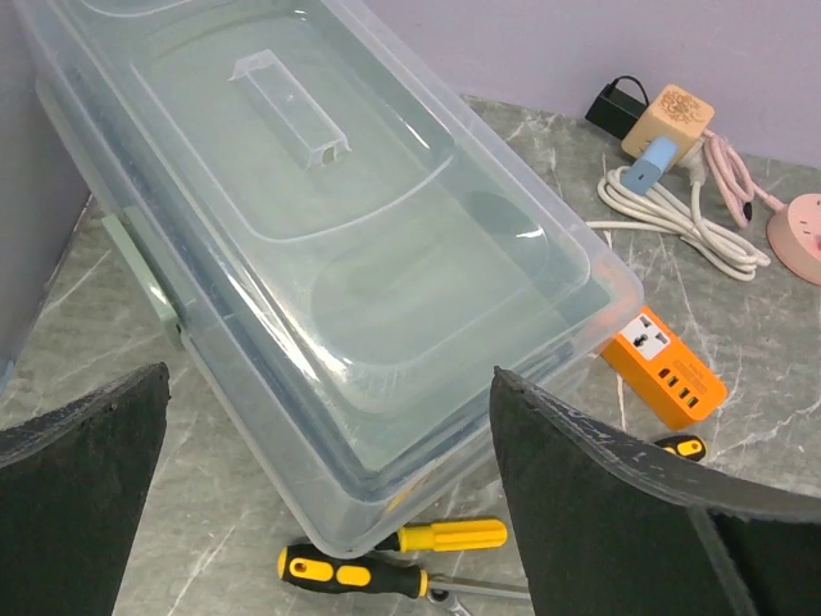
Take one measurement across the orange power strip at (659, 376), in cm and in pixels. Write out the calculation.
Actual span ≈ 5.9 cm
Opposite edges: (639, 397), (689, 349)
Apparent span = √((689 - 639)² + (397 - 349)²) = 69 px
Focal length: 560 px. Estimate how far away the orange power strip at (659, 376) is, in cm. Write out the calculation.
Distance from the camera = focal length × actual span / apparent span = 560 × 5.9 / 69 = 47.9 cm
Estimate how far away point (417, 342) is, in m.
0.249
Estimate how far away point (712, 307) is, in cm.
54.0
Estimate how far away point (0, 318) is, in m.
0.440
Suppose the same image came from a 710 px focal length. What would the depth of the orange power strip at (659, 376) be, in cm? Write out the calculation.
Distance from the camera = focal length × actual span / apparent span = 710 × 5.9 / 69 = 60.7 cm
